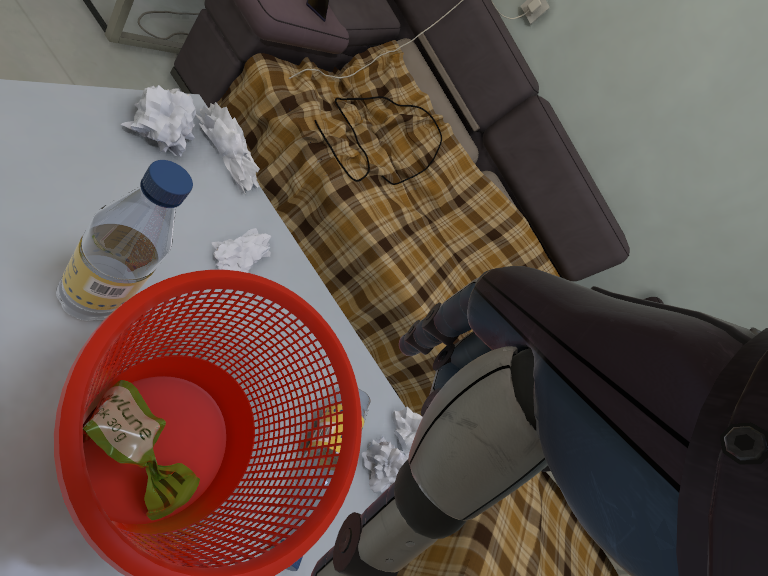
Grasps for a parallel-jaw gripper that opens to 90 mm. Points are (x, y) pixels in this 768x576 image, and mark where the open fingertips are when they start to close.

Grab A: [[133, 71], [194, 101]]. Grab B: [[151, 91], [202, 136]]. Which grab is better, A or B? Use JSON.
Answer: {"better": "B", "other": "misses"}

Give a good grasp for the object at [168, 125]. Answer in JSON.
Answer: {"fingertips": [[132, 101], [198, 133]]}

